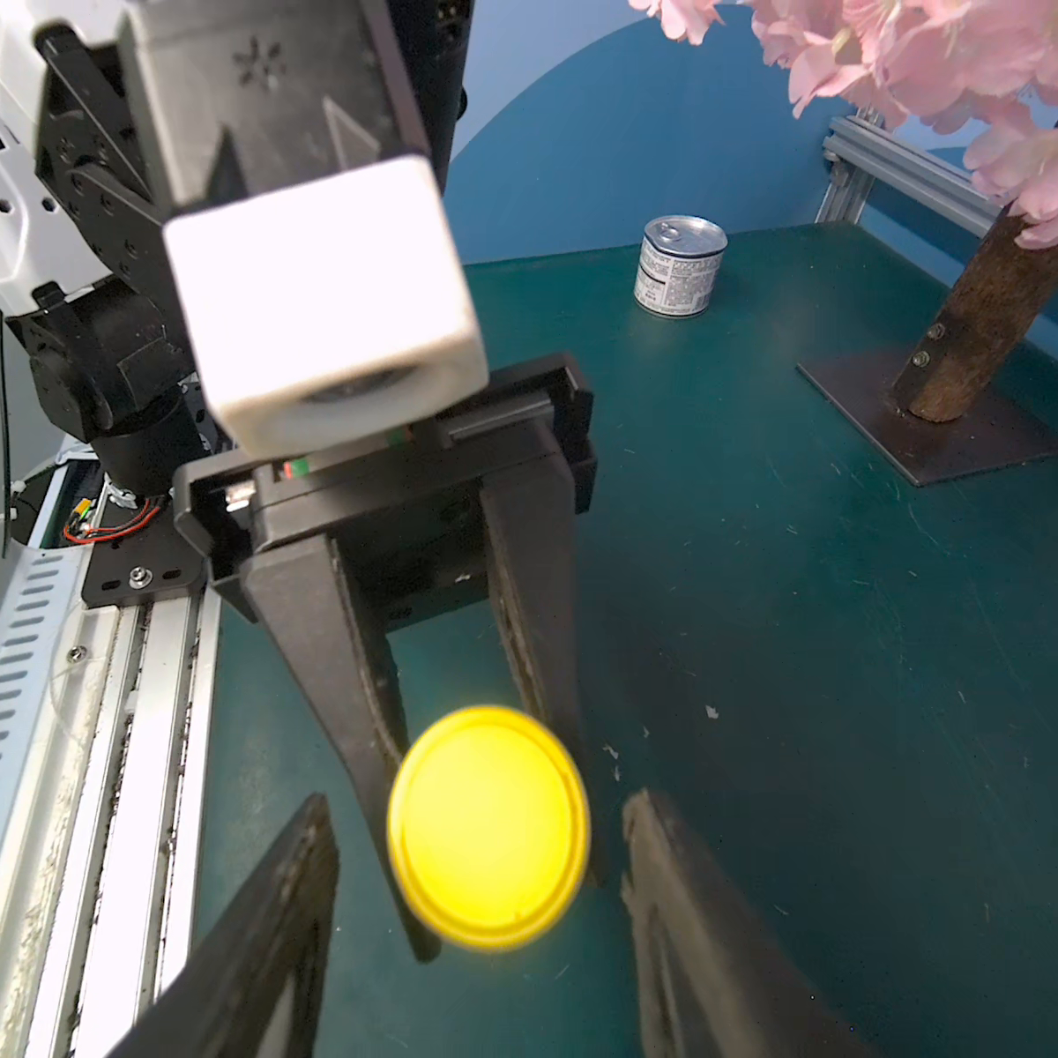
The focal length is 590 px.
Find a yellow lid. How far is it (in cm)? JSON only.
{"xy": [488, 825], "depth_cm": 9.5}
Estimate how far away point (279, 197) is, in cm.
6.3
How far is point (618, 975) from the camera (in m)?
0.247
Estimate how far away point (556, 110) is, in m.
0.593
